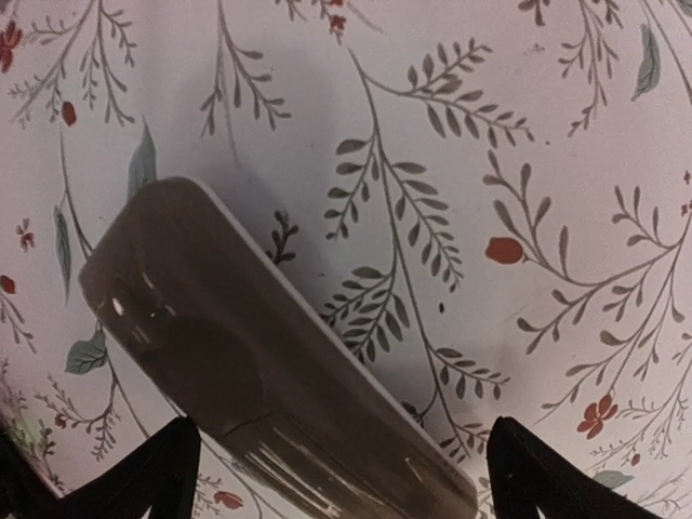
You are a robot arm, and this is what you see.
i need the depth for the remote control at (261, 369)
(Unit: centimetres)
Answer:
7.7
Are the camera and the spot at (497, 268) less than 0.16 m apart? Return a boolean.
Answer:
True
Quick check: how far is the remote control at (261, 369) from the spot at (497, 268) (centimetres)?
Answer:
6.4
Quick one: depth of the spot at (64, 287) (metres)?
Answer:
0.097
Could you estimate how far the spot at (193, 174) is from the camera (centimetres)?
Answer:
8.8
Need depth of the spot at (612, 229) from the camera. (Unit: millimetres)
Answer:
88
